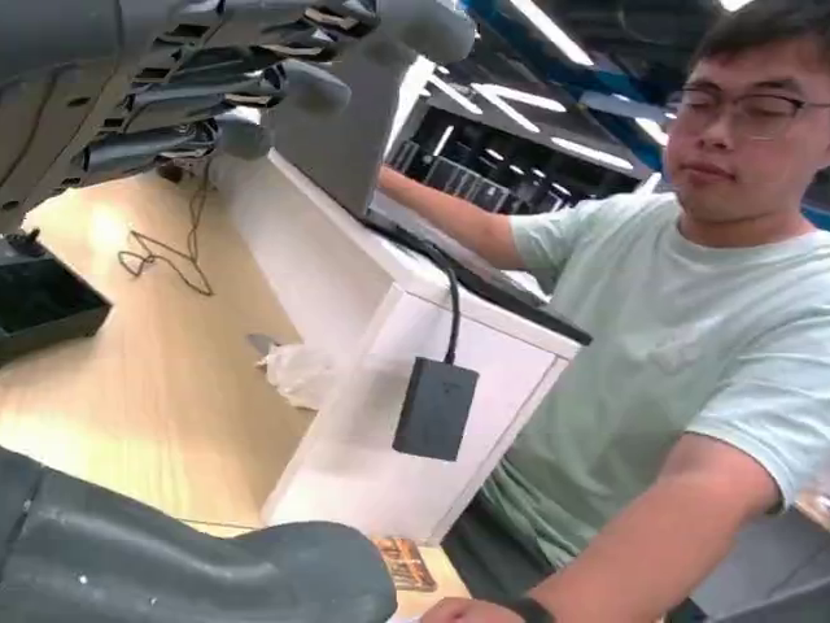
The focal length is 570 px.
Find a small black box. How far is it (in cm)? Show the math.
Location: (441, 383)
Opposite edges: (423, 455), (447, 365)
Span in pixels = sqrt((447 - 423)**2 + (455 - 365)**2) = 93 px
True span ~ 6.5 cm
Depth = focal length * true span / span in pixels = 570 * 6.5 / 93 = 39.8 cm
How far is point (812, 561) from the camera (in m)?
1.99
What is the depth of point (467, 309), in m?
0.42
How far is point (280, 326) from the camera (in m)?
0.90
